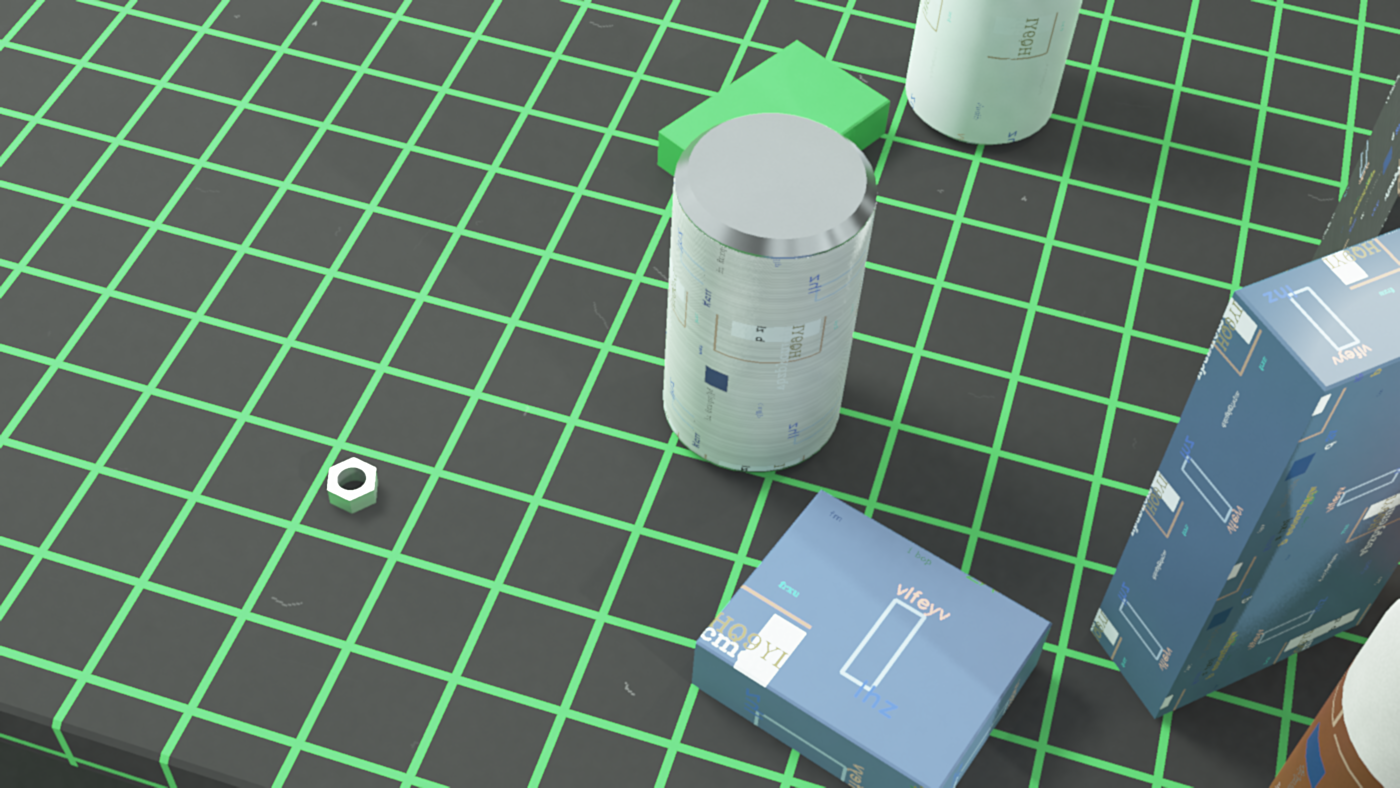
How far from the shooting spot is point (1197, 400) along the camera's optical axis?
500 millimetres

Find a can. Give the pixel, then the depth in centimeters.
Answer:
(764, 288), 55.8 centimeters

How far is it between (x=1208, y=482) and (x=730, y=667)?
6.28 inches

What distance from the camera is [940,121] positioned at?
74.8cm

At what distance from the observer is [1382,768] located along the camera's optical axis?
1.451ft

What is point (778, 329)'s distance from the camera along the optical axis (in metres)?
0.573

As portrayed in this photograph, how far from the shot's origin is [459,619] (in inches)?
23.44

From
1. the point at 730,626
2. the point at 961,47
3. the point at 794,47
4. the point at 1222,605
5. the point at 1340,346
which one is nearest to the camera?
the point at 1340,346

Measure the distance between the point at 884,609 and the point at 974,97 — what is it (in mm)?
255

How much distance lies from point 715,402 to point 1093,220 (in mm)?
213

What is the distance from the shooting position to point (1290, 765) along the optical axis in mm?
497

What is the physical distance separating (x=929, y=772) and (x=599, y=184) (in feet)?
0.992

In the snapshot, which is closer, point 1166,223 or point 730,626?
point 730,626

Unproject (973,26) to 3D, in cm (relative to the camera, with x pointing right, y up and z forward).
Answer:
(11.0, 14.8, 70.3)

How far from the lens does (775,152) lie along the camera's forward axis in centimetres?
57.0

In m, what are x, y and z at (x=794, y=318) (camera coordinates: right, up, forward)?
(0.031, 0.025, 0.570)

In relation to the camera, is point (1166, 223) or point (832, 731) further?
point (1166, 223)

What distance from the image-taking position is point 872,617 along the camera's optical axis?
1.873 feet
